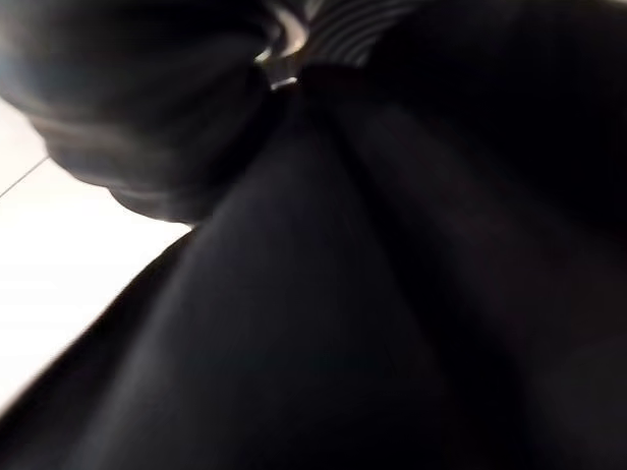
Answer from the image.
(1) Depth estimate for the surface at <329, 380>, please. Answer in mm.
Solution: It's about 36 millimeters away.
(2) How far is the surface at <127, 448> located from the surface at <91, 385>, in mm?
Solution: My estimate is 12 millimeters.
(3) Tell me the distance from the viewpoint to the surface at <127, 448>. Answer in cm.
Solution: Its depth is about 3.5 centimeters.
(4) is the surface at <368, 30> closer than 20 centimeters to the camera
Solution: yes
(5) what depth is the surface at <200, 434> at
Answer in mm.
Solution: Roughly 34 millimeters.
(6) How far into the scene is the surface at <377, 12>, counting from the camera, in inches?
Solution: The depth is 3.3 inches.
